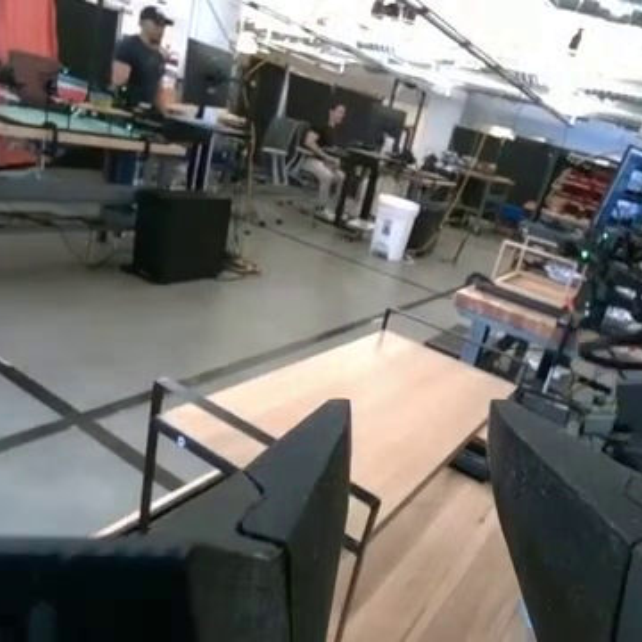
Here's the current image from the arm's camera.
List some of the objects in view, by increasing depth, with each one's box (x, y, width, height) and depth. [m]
1. wooden desk: [160, 332, 354, 303]; 0.593 m
2. wooden desk: [346, 469, 180, 173]; 0.593 m
3. wooden desk: [453, 273, 123, 91]; 1.848 m
4. black box: [128, 189, 104, 95]; 3.667 m
5. black computer monitor: [182, 39, 52, 79]; 4.263 m
6. white bucket: [371, 194, 50, 68]; 5.193 m
7. black computer monitor: [358, 103, 49, 47]; 5.199 m

